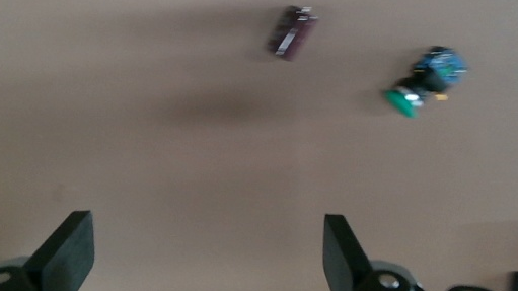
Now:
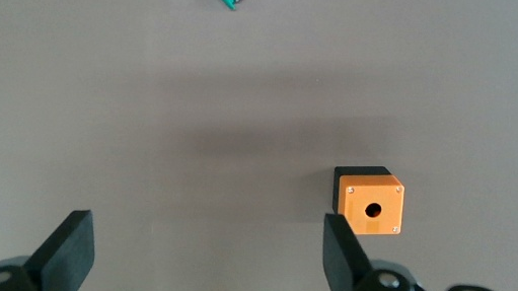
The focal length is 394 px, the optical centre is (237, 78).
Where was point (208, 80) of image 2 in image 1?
[371, 192]
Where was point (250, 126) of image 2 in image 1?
[418, 237]
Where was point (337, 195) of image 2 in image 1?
out of view
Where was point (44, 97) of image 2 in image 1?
[176, 225]
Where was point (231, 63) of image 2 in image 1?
[399, 172]
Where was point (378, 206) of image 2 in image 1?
out of view
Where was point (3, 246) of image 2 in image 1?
out of view
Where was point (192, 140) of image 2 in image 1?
hidden
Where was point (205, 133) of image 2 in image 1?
[365, 249]
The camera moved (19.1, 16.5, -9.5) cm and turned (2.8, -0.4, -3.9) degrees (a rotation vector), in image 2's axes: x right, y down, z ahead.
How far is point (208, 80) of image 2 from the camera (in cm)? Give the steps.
In image 1: (371, 192)
Lens distortion: small
Corrected for the turn = (371, 192) rotated by (-2.8, 0.4, 3.9) degrees = (367, 223)
Parallax in x = 367 - 208 = 159 px
Pixels from centre = 367 - 237 = 130 px
Depth = (focal length * move right - pixels from centre * move ahead) / parallax = (394 * 19.1 - 130 * (-9.5)) / 159 = (7525.4 - (-1235)) / 159 = 8760.4 / 159 = 55.1 cm
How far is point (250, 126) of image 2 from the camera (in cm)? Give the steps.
In image 1: (418, 237)
Lens distortion: small
Corrected for the turn = (418, 237) rotated by (-2.8, 0.4, 3.9) degrees = (413, 273)
Parallax in x = 413 - 250 = 163 px
Pixels from centre = 413 - 237 = 176 px
Depth = (focal length * move right - pixels from centre * move ahead) / parallax = (394 * 19.1 - 176 * (-9.5)) / 163 = (7525.4 - (-1672)) / 163 = 9197.4 / 163 = 56.4 cm
